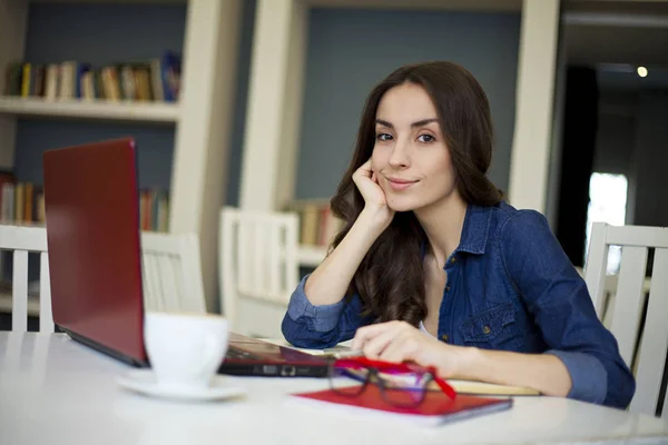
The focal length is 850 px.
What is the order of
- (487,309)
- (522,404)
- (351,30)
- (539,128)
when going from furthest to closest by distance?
(351,30)
(539,128)
(487,309)
(522,404)

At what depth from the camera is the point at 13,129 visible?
4.79m

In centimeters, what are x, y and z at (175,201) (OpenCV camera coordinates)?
(-79, -10, 427)

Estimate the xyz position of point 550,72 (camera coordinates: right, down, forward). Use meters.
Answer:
(0.98, -0.68, 3.85)

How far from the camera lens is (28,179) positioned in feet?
15.8

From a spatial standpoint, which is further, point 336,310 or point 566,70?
point 566,70

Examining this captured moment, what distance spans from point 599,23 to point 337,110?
141 centimetres

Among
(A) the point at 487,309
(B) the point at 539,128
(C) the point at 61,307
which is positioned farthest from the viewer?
(B) the point at 539,128

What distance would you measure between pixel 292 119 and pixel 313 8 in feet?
2.09

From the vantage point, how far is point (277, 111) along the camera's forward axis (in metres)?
4.23

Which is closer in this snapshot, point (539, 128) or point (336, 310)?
point (336, 310)

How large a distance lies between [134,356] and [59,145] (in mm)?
4244

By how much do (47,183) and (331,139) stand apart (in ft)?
11.8

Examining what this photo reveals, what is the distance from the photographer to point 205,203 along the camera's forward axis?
4320mm

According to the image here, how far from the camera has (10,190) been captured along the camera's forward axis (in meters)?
4.55

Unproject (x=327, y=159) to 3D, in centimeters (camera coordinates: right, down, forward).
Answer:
(-3, -34, 464)

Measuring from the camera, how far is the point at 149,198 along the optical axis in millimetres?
4438

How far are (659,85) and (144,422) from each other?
400 cm

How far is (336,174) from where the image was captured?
15.2 ft

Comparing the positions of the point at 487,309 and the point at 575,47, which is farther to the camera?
the point at 575,47

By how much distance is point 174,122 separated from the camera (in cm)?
453

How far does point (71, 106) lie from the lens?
14.4 feet

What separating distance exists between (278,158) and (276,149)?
2.3 inches
